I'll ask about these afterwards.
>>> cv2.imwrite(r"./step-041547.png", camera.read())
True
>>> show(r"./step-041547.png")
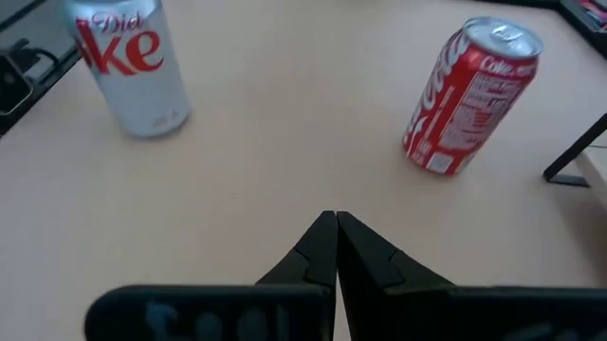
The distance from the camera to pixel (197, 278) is 21.0 centimeters.
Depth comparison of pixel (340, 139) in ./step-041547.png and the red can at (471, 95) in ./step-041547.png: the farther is pixel (340, 139) in ./step-041547.png.
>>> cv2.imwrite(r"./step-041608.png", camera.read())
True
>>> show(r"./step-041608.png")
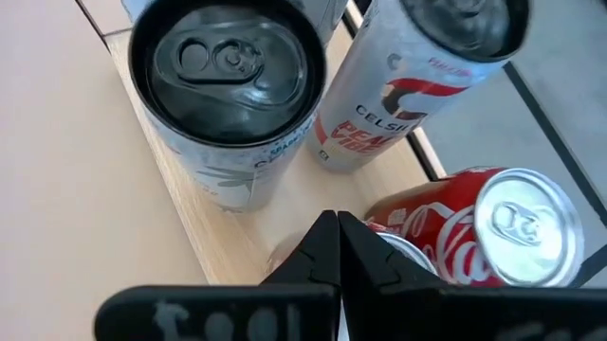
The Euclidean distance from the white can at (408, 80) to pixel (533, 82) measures 166.1 centimeters.
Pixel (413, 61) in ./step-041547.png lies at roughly 41.7 centimeters from the camera.
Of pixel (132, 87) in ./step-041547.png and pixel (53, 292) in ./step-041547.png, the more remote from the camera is pixel (132, 87) in ./step-041547.png.
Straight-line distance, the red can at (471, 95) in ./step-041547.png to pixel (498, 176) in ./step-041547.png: 12.2 centimeters.
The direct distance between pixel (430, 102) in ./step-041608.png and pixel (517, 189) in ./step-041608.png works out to 5.8 centimeters.
